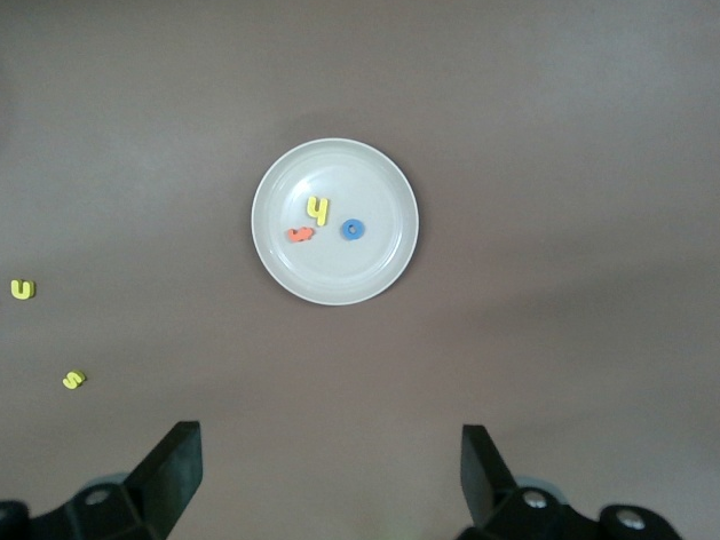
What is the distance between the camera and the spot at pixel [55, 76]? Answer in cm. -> Estimated at 52.6 cm.
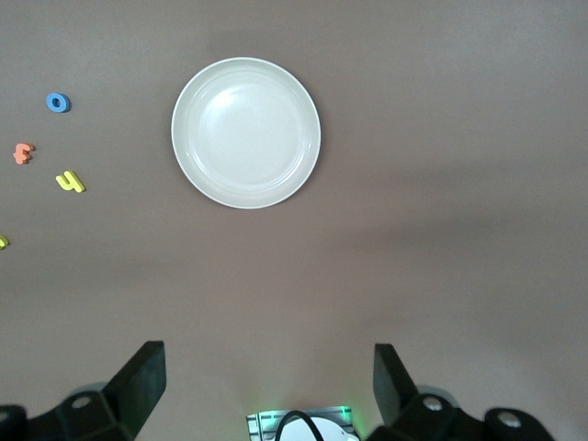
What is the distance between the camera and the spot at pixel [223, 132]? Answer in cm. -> Estimated at 49.0 cm.
